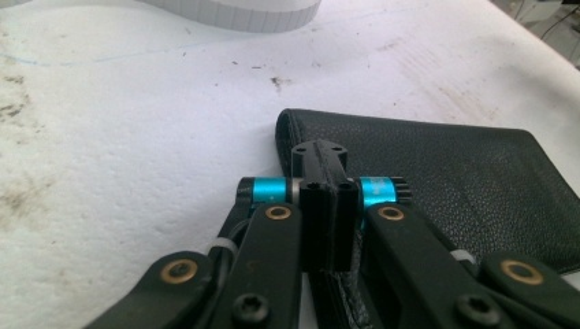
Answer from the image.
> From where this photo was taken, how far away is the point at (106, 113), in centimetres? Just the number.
12.2
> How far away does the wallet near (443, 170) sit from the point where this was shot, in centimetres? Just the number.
16.7
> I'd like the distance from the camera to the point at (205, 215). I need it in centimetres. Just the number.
11.2
